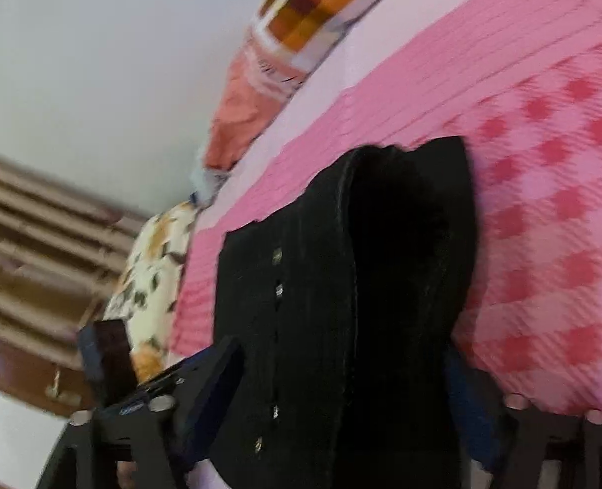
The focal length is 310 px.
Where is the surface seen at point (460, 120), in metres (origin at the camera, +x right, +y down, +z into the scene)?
(0.075, -0.062, 0.127)

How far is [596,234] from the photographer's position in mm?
59

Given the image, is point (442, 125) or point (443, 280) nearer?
point (443, 280)

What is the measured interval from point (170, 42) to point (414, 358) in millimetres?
746

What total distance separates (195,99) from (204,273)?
0.454m

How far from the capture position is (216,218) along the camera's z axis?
0.660 metres

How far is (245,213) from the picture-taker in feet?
1.414

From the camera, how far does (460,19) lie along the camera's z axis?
148 millimetres

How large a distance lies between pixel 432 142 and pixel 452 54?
3.03 inches

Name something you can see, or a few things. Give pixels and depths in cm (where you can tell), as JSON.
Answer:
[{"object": "pants", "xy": [363, 319]}, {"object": "floral pillow", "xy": [153, 260], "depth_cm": 84.7}]

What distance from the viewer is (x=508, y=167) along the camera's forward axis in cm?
9.6

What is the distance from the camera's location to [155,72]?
0.617 m

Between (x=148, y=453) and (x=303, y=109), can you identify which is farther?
(x=303, y=109)

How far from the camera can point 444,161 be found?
120mm

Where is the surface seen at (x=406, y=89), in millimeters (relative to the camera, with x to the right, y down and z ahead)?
(67, -104, 178)

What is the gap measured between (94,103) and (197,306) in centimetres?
71.5

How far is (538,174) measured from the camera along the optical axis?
0.083m

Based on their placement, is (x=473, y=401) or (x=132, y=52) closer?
(x=473, y=401)
